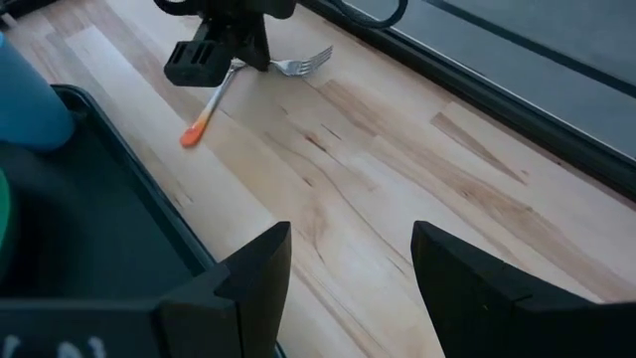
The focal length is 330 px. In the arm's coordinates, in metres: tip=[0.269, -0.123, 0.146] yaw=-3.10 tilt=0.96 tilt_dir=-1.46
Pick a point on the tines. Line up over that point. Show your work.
Tines: pixel (302, 63)
Where the gripper would land: (356, 326)
Error right in the image ≈ -0.047 m
Error up in the image ≈ 0.283 m
Image right, in the arm's axes = (cos(yaw), sin(yaw)) = (cos(-3.10), sin(-3.10)) = (-0.999, -0.042)
Image up, in the arm's axes = (-sin(yaw), cos(yaw)) = (0.042, -0.999)
Move = error right * image right + error up * image up = -0.047 * (-0.999, -0.042) + 0.283 * (0.042, -0.999) = (0.059, -0.281) m
Target = tip + move = (0.269, -0.123) + (0.059, -0.281) = (0.328, -0.404) m
Distance to move = sqrt(0.059^2 + (-0.281)^2) = 0.287 m
Lined up before moving (within 0.02 m)? 0.287 >= 0.02, so no
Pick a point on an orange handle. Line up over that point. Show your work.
Orange handle: pixel (204, 112)
Where the gripper would land: (356, 326)
Error right in the image ≈ -0.153 m
Error up in the image ≈ 0.214 m
Image right, in the arm's axes = (cos(yaw), sin(yaw)) = (cos(-3.10), sin(-3.10)) = (-0.999, -0.042)
Image up, in the arm's axes = (-sin(yaw), cos(yaw)) = (0.042, -0.999)
Move = error right * image right + error up * image up = -0.153 * (-0.999, -0.042) + 0.214 * (0.042, -0.999) = (0.162, -0.207) m
Target = tip + move = (0.269, -0.123) + (0.162, -0.207) = (0.431, -0.330) m
Distance to move = sqrt(0.162^2 + (-0.207)^2) = 0.263 m
Lined up before moving (within 0.02 m)? 0.263 >= 0.02, so no
